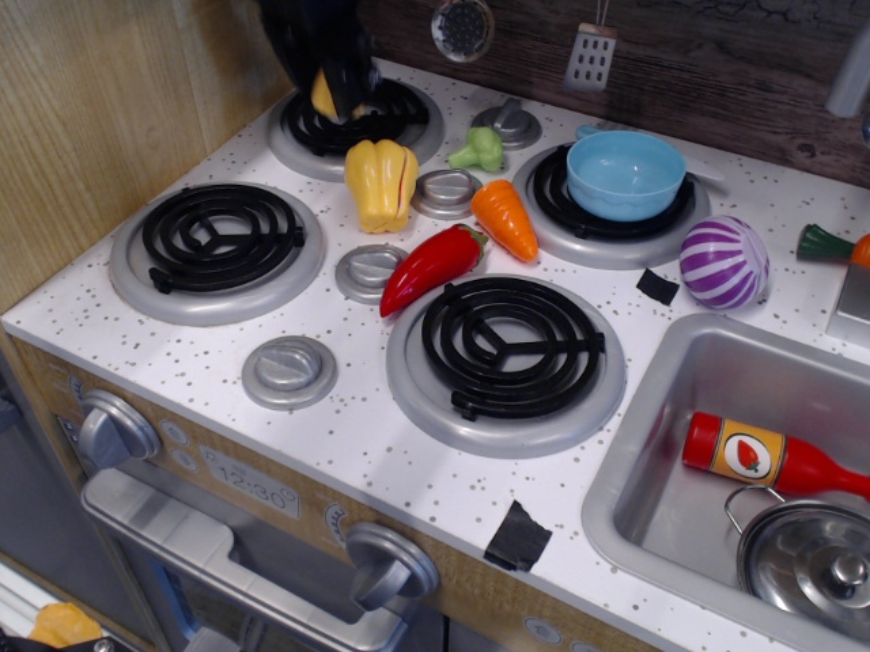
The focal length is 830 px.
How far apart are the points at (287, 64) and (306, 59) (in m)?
0.016
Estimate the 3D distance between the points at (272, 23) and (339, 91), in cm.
6.3
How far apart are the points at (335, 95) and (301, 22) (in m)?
0.049
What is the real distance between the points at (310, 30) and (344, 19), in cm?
2.1
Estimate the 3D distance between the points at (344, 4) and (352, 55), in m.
0.031
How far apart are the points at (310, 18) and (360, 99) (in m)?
0.069
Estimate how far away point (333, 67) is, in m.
0.491
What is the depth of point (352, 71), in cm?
49.5
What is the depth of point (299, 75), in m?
0.545
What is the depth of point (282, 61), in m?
0.534
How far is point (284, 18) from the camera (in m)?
0.494
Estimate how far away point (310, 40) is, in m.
0.509
